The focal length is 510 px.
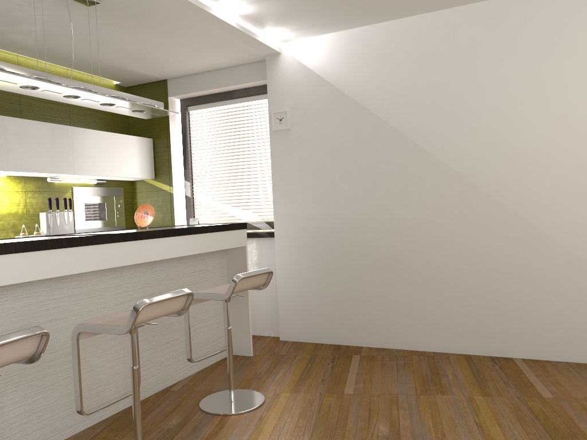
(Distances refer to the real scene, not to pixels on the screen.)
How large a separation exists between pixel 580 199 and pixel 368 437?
2.34 metres

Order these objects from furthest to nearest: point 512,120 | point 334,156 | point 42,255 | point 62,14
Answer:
1. point 334,156
2. point 512,120
3. point 62,14
4. point 42,255

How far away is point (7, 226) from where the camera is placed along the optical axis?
14.1 ft

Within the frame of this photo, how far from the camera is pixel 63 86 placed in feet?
9.49

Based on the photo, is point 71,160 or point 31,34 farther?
point 71,160

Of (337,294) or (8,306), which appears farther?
(337,294)

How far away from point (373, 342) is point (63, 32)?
3.54 meters

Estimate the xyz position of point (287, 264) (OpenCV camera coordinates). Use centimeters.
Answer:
(-6, 42, 472)

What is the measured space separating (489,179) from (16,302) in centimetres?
331

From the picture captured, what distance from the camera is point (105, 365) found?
3.13 meters

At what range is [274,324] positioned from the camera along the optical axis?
494cm

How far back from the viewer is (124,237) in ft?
9.92

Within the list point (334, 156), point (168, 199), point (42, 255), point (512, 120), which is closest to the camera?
point (42, 255)

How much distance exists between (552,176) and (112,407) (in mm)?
3432

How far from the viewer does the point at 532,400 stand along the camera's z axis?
10.1 ft

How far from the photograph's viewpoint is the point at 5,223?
4282 mm

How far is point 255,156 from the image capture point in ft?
17.0

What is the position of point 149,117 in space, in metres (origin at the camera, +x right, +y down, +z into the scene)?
(-1.10, -0.79, 3.89)

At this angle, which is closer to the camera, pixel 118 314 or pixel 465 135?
pixel 118 314

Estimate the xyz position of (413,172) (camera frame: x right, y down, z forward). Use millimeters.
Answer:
(985, -394, 4188)

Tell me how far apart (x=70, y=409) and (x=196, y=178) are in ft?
9.98

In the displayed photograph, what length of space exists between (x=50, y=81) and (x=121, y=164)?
214 centimetres

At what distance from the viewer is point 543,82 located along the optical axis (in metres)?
3.75
